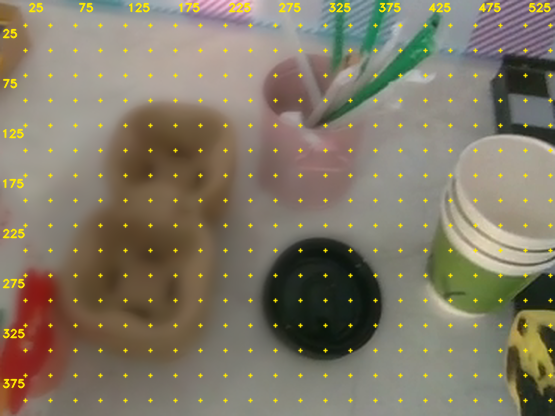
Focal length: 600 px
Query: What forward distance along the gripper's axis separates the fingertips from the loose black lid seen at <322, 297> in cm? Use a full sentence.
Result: The axial distance from the jaws to the loose black lid seen at <322, 297> is 29.4 centimetres.
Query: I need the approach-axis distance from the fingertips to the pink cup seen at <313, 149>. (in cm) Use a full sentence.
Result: Only counting the approach direction, the pink cup seen at <313, 149> is forward of the fingertip plane by 35.8 centimetres.
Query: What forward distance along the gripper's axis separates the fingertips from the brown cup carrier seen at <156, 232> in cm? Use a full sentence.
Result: Measured along the approach axis, the fingertips are short of the brown cup carrier seen at <156, 232> by 31.0 centimetres.
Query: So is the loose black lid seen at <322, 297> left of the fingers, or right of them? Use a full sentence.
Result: To line up with the loose black lid seen at <322, 297>, the gripper must shift right.
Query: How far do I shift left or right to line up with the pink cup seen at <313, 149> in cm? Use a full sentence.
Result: Lining my fingers up with the pink cup seen at <313, 149> takes a sideways move of 8.8 centimetres right.
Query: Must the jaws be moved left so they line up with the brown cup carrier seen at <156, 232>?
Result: Yes.
